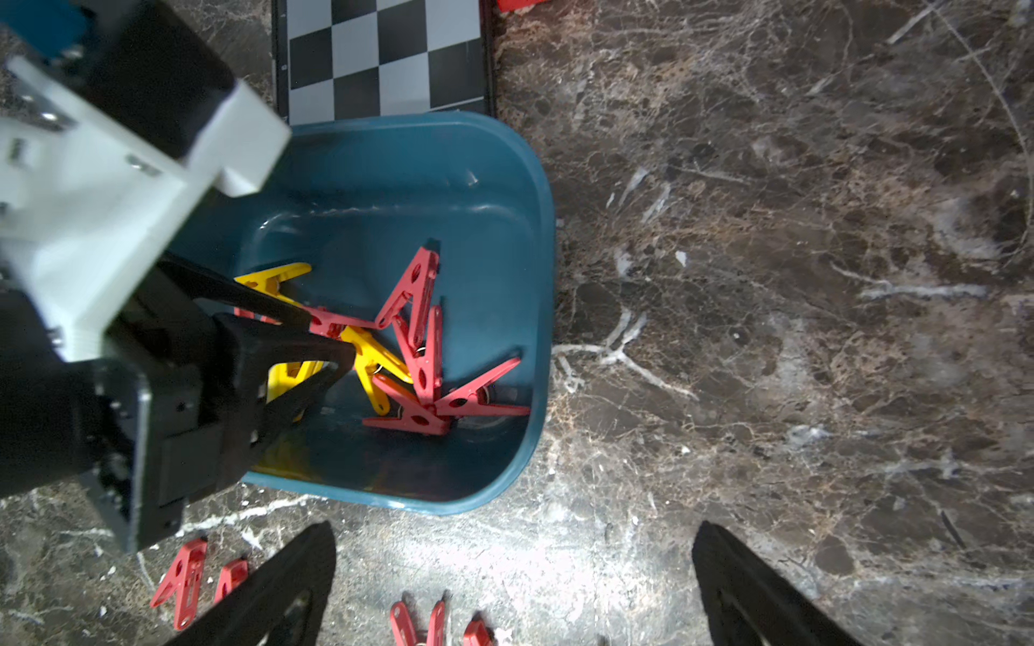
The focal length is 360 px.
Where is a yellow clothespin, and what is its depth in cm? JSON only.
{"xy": [371, 353], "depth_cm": 22.5}
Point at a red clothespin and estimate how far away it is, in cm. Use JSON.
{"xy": [181, 584], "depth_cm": 25.5}
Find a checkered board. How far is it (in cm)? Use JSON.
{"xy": [368, 57], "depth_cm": 21.7}
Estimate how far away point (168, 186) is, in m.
0.101
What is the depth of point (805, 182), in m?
0.186
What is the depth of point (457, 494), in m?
0.157
